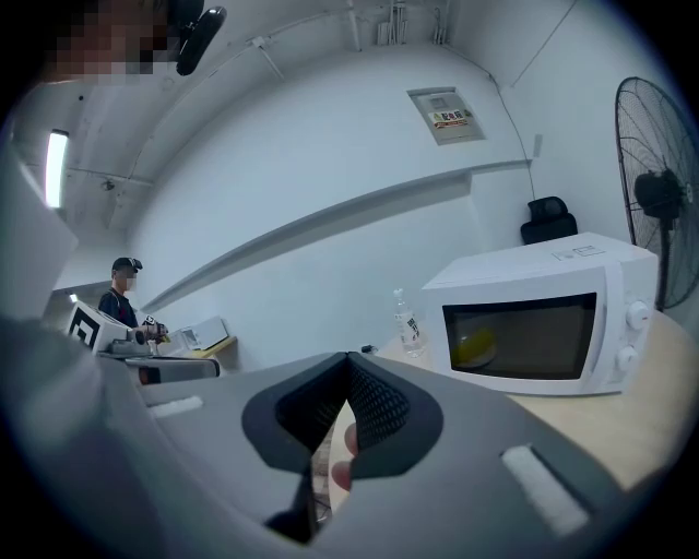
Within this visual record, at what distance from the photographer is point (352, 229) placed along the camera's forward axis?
1178 mm

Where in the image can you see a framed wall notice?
[445, 114]

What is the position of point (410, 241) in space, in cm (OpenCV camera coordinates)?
(43.0, -23.0, 112.1)

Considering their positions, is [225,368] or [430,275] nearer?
[430,275]

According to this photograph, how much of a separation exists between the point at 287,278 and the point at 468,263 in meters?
1.23

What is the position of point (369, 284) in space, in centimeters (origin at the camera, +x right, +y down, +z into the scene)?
(14.6, 7.6, 119.6)

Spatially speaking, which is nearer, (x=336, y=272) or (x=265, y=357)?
(x=336, y=272)

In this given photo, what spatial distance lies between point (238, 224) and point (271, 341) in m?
1.06

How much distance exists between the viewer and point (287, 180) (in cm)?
104.2

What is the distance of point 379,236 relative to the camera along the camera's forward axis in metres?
1.15

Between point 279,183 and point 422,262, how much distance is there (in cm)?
118.3

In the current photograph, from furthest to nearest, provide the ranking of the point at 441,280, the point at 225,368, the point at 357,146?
the point at 225,368 > the point at 357,146 > the point at 441,280

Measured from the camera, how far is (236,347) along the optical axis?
1478mm

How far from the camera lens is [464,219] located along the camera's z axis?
1.04 metres

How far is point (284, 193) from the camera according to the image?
3.465 feet

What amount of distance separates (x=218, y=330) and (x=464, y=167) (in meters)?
2.51

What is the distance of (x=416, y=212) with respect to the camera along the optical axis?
3.588 ft

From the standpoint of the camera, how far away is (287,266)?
4.209 ft
